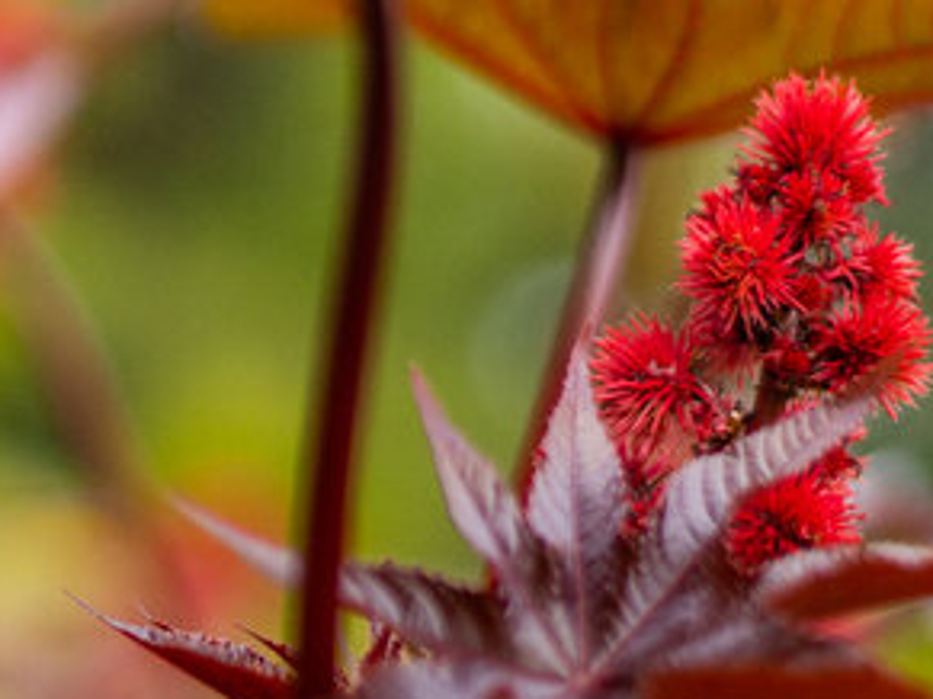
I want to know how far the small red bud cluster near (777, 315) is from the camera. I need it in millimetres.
552

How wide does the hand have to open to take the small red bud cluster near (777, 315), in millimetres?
65

